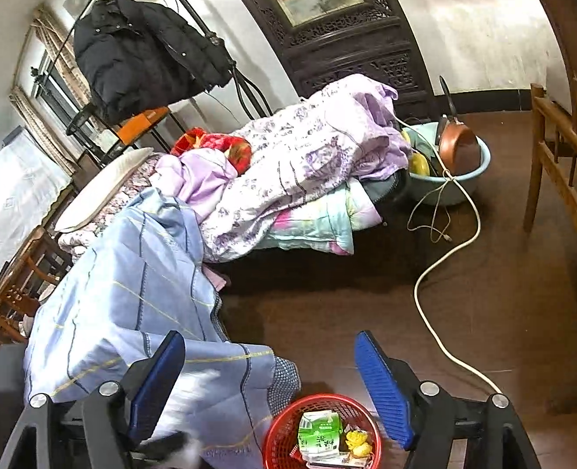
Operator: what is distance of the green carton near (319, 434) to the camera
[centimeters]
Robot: It's roughly 40.8 cm from the lens.
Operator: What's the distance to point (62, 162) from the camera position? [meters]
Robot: Depth: 2.224 m.
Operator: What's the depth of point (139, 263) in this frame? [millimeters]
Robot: It's about 459 mm away.
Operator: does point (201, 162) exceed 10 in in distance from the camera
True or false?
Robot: True.
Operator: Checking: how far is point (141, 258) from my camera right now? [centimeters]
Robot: Roughly 47.8 cm.
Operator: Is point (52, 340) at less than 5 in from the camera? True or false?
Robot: False.
